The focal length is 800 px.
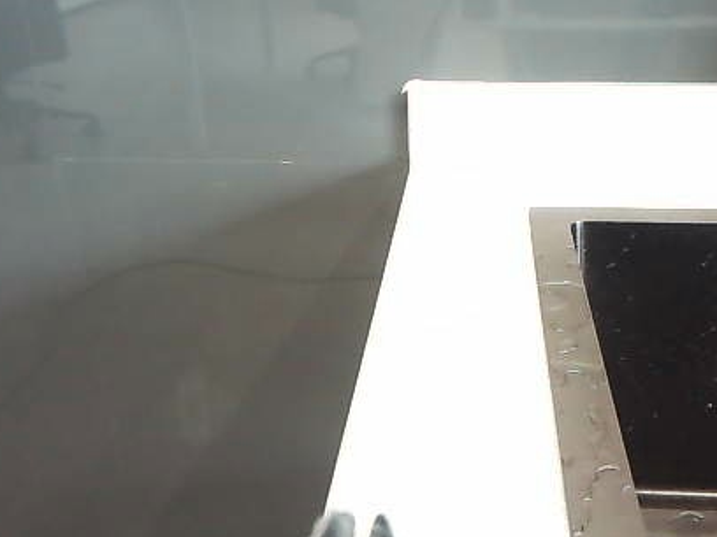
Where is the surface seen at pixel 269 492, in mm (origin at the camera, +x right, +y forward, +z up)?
(-78, 745, -201)

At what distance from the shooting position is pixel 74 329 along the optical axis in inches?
27.15

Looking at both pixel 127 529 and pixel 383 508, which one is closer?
pixel 383 508

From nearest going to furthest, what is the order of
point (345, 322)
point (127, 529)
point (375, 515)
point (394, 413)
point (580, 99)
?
point (375, 515) → point (394, 413) → point (580, 99) → point (345, 322) → point (127, 529)

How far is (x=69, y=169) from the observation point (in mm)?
633

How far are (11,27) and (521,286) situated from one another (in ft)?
1.386

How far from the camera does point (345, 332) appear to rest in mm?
674

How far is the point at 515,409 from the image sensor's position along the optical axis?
30.7 centimetres

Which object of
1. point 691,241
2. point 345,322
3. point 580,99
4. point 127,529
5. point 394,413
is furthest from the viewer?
point 127,529

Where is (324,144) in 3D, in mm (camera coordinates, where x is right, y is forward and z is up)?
(-26, 611, 95)

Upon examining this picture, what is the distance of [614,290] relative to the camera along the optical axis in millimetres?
474

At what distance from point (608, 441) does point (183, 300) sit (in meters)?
0.453

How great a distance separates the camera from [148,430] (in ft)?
2.379

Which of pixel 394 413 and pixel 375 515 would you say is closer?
pixel 375 515

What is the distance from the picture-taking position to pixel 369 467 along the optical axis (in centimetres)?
28.2

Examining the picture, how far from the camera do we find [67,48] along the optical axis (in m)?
0.595

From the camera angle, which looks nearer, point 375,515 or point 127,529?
point 375,515

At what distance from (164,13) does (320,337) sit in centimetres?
28.2

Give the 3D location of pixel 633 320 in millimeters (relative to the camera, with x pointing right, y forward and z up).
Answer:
(169, 479, -32)

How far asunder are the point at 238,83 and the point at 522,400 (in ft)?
1.230

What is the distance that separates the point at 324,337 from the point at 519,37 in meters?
0.291

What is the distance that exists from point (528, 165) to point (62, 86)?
0.350 metres

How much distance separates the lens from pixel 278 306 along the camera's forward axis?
66.8cm
